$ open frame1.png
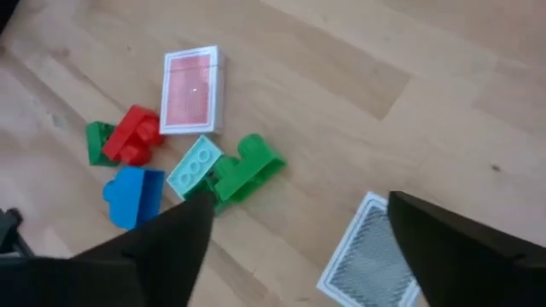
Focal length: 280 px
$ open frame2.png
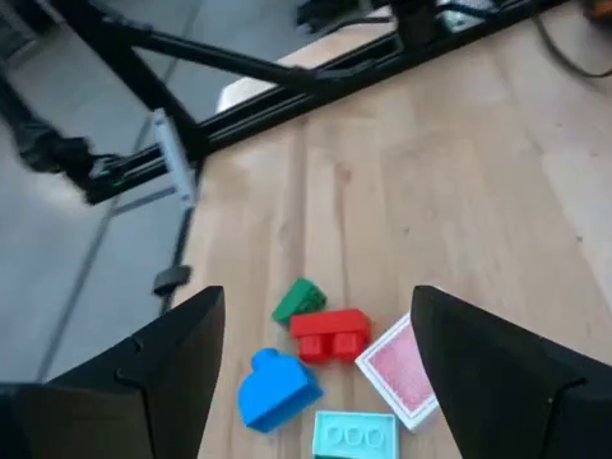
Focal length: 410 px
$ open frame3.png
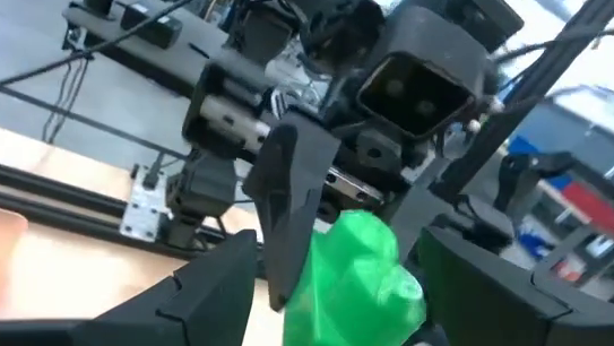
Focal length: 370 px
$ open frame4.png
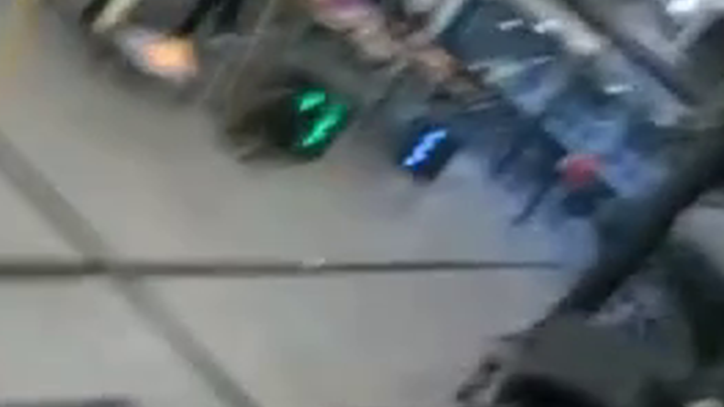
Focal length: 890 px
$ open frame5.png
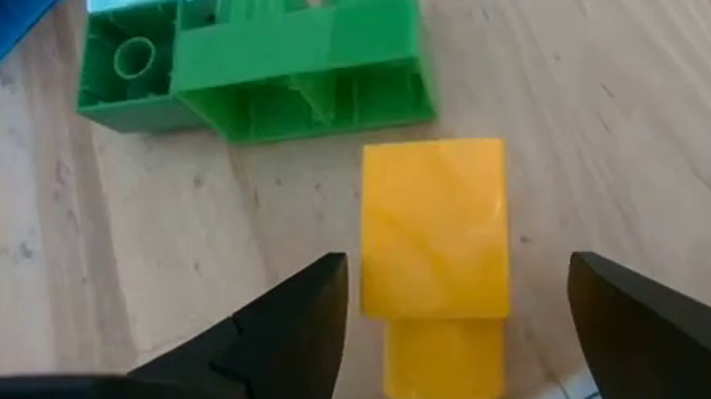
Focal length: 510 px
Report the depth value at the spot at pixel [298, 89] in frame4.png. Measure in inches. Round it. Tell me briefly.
The depth is 185 inches.

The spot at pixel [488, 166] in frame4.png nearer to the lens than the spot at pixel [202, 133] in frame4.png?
No.

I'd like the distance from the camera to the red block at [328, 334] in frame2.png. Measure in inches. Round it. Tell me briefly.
It's about 14 inches away.

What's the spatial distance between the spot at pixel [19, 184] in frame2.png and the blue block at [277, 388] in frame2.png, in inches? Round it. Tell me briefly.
164 inches

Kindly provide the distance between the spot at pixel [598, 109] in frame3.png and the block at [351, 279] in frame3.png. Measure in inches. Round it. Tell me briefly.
Looks like 180 inches.

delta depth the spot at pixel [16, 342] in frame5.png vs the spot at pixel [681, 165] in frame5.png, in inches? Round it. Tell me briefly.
2 inches.

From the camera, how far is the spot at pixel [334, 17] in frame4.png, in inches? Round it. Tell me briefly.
Depth: 181 inches.

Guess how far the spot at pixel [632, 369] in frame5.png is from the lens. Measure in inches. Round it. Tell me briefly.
The camera is 3 inches from the spot at pixel [632, 369] in frame5.png.

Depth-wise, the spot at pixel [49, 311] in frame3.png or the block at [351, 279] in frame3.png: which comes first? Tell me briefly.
the block at [351, 279] in frame3.png

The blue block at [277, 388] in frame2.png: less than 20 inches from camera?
Yes.

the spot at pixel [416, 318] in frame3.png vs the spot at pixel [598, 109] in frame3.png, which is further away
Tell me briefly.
The spot at pixel [598, 109] in frame3.png, by depth.

